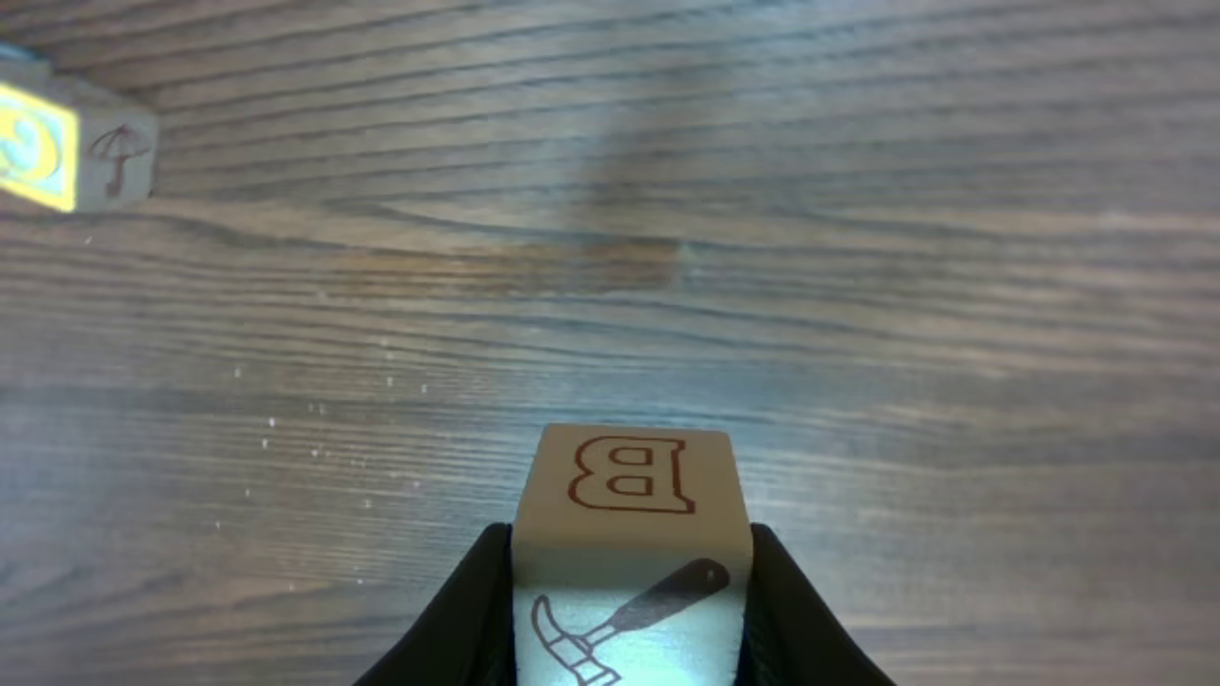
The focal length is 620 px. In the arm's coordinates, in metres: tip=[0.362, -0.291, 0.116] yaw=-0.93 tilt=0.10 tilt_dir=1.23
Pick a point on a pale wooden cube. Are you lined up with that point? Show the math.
Pale wooden cube: pixel (633, 544)
Spot straight below the gripper: (605, 563)
Error right in the image ≈ 0.005 m
Error up in the image ≈ 0.013 m
Image right, in the arm's axes = (cos(yaw), sin(yaw)) = (cos(-0.93), sin(-0.93)) = (0.598, -0.802)
Image up, in the arm's axes = (-sin(yaw), cos(yaw)) = (0.802, 0.598)
Move = error right × image right + error up × image up = 0.005 × (0.598, -0.802) + 0.013 × (0.802, 0.598) = (0.013, 0.004) m
Goal = tip + move = (0.362, -0.291) + (0.013, 0.004) = (0.375, -0.287) m
Length of the move = √(0.013² + 0.004²) = 0.014 m
Lined up (within 0.02 m)? 0.014 < 0.02, so yes
